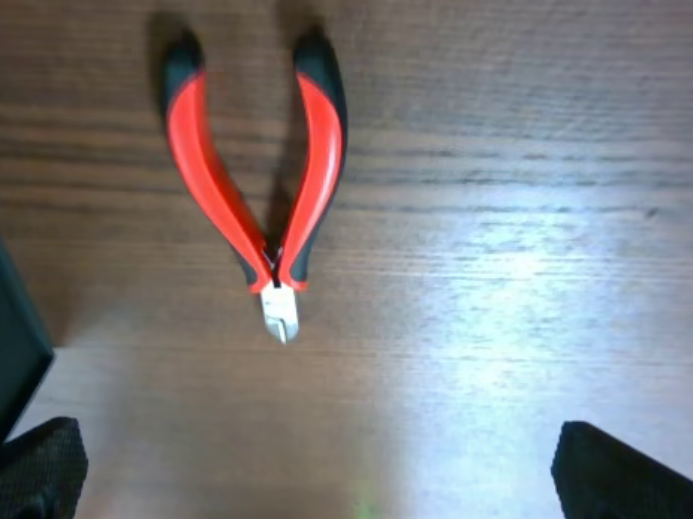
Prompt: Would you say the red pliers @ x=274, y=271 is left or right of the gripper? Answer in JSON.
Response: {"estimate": "left"}

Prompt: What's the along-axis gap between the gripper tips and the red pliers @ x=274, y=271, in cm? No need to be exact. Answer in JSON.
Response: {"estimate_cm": 8}

